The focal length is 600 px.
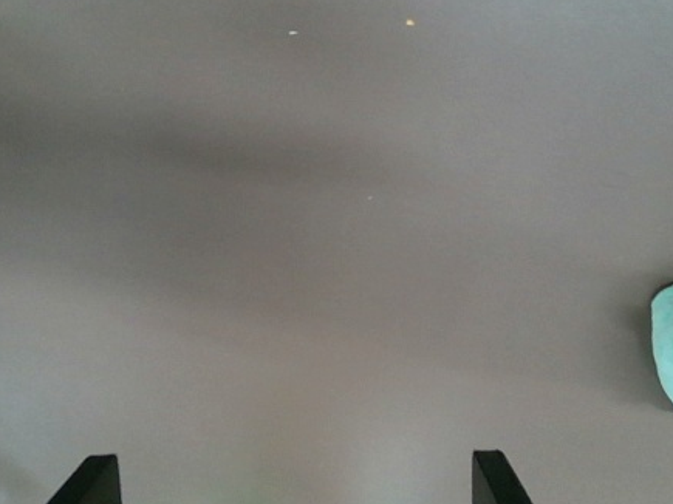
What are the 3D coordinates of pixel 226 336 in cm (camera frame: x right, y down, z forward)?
(-10.1, 7.7, 54.9)

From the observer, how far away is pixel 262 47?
433 millimetres

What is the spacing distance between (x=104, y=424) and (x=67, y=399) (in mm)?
45

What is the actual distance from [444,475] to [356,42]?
416mm

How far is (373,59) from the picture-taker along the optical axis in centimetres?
42.7

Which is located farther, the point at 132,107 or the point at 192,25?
the point at 132,107

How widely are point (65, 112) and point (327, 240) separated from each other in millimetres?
233

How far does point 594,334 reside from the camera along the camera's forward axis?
501mm

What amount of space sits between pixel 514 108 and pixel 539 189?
66 millimetres

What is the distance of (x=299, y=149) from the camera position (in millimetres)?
463

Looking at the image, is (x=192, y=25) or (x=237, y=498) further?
(x=237, y=498)

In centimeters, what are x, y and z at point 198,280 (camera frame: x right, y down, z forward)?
(-12.1, 2.5, 52.7)

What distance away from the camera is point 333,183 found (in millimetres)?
472

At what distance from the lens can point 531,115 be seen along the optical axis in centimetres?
43.0

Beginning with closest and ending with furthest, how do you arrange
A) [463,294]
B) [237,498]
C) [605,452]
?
[463,294] → [605,452] → [237,498]

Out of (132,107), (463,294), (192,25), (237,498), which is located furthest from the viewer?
(237,498)

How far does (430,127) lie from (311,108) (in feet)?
0.29

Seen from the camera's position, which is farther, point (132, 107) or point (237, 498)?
point (237, 498)

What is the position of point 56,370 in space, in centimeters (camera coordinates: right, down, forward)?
(-27.9, 11.8, 59.5)

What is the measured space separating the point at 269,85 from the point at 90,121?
0.15 m

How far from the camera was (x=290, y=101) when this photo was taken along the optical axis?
0.45m

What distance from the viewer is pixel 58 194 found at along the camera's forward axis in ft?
1.66

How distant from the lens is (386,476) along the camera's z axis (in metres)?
0.60
